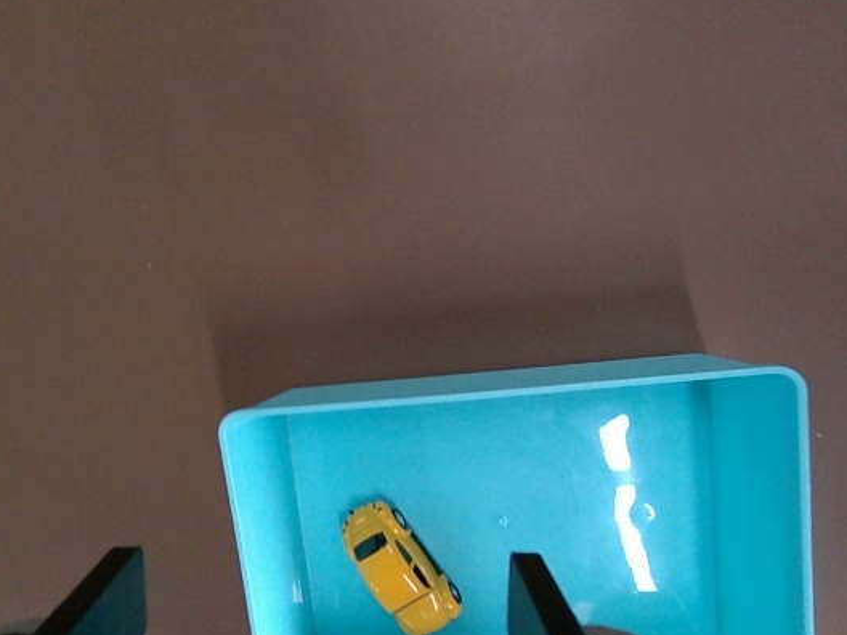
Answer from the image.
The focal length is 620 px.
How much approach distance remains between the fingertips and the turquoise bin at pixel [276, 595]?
The along-axis distance from the fingertips to the turquoise bin works out to 23.9 cm.
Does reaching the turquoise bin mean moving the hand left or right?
The turquoise bin is positioned to the gripper's left.
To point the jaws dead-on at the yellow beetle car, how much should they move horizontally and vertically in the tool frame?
The gripper is lined up with the yellow beetle car once it moves 3.4 cm to the right and 13.4 cm down.
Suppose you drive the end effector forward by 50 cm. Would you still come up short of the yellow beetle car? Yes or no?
no
